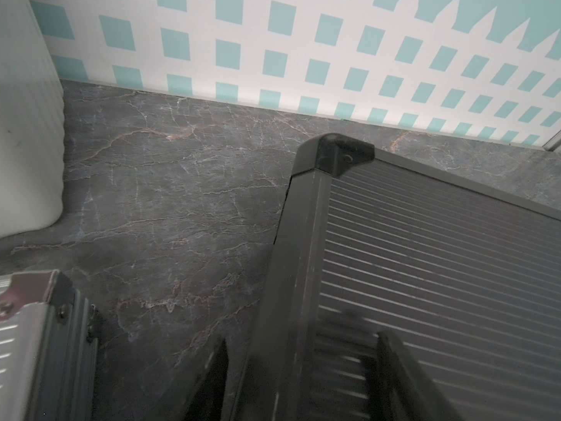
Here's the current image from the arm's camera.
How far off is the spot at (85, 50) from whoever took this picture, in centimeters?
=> 31.2 cm.
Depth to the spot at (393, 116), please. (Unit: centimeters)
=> 42.3 cm.
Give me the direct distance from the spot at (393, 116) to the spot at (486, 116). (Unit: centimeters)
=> 18.5 cm.
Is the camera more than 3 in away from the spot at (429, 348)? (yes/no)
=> Yes.
